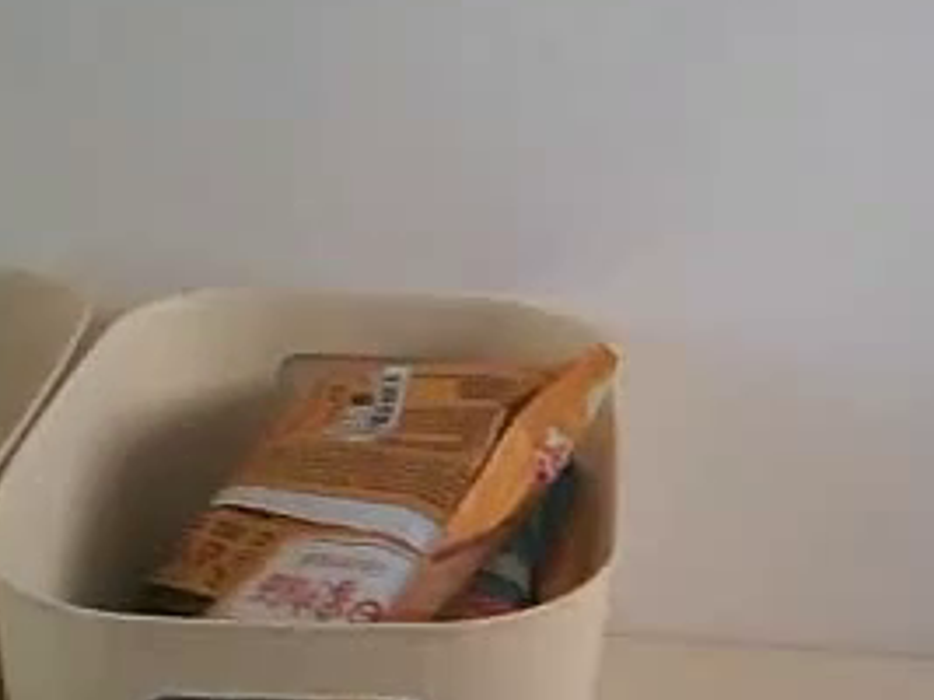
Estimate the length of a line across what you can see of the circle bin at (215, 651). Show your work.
Physical size ≈ 15.8 cm
Edge pixels: (5, 651), (599, 651)
Size in the image = 599 - 5 = 594 px
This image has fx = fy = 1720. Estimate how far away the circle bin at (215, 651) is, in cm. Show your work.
Depth = focal length · physical size / size in the image = 1720 · 15.8 / 594 = 45.8 cm
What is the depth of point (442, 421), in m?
0.564
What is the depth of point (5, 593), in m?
0.450
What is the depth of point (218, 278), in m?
0.664
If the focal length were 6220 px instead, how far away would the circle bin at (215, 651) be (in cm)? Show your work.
Depth = focal length · physical size / size in the image = 6220 · 15.8 / 594 = 165.4 cm
